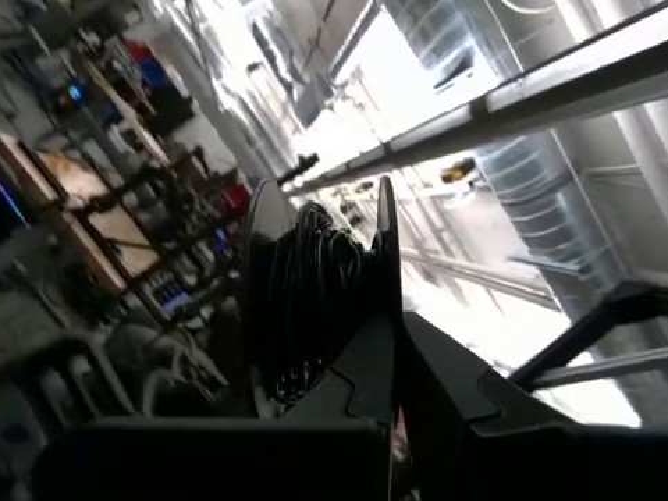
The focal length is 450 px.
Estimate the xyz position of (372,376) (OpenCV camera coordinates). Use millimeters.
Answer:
(6, 20, 71)

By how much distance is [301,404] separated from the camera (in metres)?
0.06

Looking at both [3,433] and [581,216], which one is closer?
[3,433]

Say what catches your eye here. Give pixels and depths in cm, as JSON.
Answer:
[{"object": "spool", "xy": [315, 313], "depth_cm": 11.3}]

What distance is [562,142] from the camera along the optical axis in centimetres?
248.3

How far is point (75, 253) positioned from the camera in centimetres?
186.2

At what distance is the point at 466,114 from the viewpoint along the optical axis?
1.93 m

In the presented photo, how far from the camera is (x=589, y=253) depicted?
2.50m

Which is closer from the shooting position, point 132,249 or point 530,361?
point 530,361

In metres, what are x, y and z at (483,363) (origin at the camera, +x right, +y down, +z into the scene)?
(0.025, 0.019, 0.075)

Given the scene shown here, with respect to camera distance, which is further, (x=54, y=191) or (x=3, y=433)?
(x=54, y=191)

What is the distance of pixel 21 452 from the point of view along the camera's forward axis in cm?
13.4

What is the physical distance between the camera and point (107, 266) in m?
1.91

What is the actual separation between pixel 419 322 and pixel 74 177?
8.218 feet

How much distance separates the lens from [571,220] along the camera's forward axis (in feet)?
8.15

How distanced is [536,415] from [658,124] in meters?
2.28

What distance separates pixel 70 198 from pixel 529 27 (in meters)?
2.25

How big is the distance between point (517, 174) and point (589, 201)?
0.46 m
